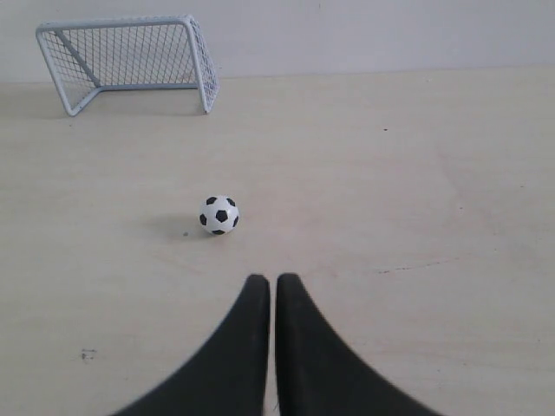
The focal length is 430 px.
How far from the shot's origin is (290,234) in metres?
0.389

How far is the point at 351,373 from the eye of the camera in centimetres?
7.1

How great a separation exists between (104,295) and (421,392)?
0.246m

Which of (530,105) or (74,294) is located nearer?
(74,294)

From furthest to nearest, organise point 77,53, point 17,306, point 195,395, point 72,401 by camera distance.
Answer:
point 77,53
point 17,306
point 72,401
point 195,395

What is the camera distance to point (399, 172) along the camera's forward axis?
453 millimetres

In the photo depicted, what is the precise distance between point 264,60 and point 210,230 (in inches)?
14.96

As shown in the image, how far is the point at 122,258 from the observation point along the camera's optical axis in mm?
381

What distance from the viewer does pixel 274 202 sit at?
42.8 centimetres

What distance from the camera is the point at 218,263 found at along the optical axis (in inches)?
14.45

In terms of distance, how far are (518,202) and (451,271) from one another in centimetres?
11.8

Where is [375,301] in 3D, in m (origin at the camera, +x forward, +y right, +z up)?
(0.321, 0.074, -0.083)

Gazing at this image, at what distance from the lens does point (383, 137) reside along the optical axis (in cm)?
51.3

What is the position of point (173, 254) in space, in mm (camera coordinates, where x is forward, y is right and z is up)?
(381, -91, -57)

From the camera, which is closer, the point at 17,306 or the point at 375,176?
the point at 17,306

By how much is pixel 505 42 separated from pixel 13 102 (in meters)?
0.758

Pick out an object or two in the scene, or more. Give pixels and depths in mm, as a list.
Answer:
- soccer ball (218,214): 372 mm

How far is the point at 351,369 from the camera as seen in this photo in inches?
2.86
